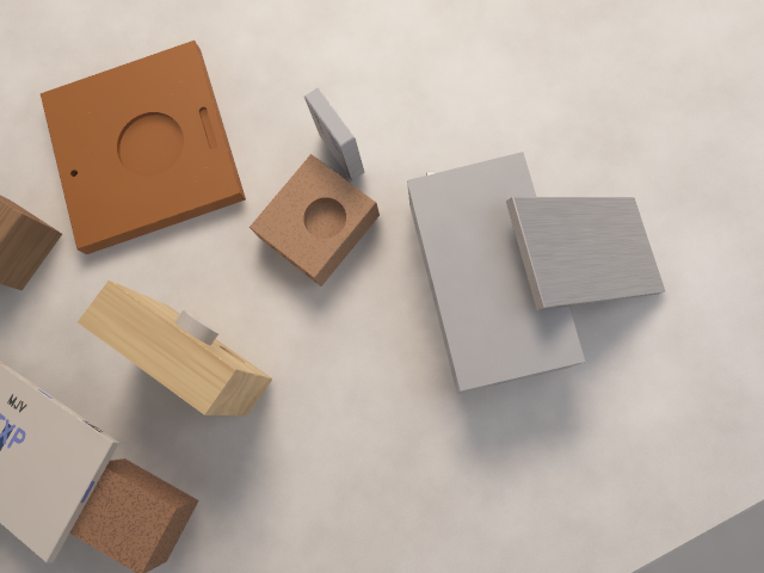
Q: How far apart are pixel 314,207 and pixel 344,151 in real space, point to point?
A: Around 47 millimetres.
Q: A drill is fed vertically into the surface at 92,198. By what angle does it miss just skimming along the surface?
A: Around 90 degrees.
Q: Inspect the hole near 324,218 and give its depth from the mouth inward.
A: Around 9 millimetres.
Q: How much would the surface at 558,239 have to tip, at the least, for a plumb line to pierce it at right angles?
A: Around 36 degrees.
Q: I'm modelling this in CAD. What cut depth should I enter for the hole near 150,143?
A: Around 4 millimetres.
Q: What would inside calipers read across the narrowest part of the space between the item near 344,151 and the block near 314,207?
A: Around 7 millimetres.
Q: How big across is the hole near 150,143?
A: Around 47 millimetres.
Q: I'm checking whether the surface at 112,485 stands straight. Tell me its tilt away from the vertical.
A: Around 90 degrees.
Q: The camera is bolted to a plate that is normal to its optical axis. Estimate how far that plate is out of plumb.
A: Around 78 degrees.
